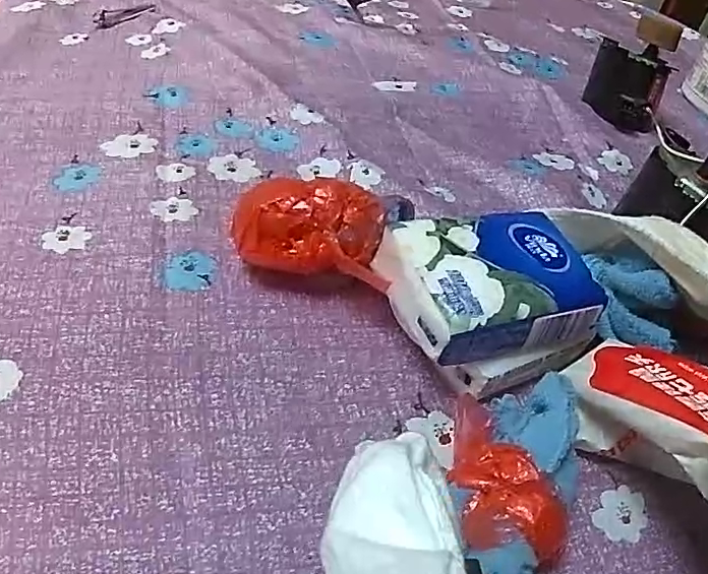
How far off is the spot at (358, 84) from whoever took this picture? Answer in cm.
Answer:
39.1 cm.
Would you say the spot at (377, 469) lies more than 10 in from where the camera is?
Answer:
No.
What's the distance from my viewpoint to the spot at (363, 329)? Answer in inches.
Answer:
9.4 in.
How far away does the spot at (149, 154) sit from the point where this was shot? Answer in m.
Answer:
0.298 m.
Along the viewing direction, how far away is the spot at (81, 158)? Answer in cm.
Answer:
28.6 cm.
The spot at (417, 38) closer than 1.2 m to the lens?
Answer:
Yes.
